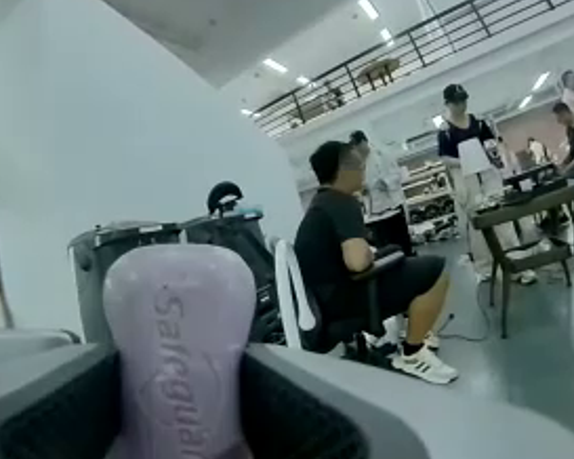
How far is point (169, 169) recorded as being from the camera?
219.1cm

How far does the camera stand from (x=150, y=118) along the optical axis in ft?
7.16

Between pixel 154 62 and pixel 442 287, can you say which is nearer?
pixel 442 287

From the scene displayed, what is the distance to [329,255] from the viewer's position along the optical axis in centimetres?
133.9

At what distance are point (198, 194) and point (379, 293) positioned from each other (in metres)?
1.63

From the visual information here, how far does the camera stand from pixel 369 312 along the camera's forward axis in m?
1.33

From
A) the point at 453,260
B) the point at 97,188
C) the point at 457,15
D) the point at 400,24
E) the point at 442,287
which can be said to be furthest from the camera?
the point at 400,24

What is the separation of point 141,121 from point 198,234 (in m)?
0.98

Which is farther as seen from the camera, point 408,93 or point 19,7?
point 408,93

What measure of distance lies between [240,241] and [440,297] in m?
1.23

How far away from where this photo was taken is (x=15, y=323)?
0.78 m

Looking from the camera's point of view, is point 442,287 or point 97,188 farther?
point 97,188

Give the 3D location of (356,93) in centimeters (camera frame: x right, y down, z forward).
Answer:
(142.8, -255.4, 597.8)

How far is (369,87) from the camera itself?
19.792ft

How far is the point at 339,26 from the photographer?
21.881 feet

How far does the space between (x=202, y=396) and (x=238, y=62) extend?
7947 mm

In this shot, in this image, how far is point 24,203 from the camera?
853mm

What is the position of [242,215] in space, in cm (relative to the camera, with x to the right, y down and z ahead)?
(-29.1, -9.0, 213.5)

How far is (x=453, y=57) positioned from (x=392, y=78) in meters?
1.29

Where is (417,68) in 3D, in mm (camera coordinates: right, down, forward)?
(2441, -2738, 5343)

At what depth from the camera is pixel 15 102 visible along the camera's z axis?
0.84 m

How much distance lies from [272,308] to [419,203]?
4.32 metres

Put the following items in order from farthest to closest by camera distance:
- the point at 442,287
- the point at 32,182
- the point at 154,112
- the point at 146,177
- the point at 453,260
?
the point at 453,260 > the point at 154,112 > the point at 146,177 > the point at 442,287 > the point at 32,182
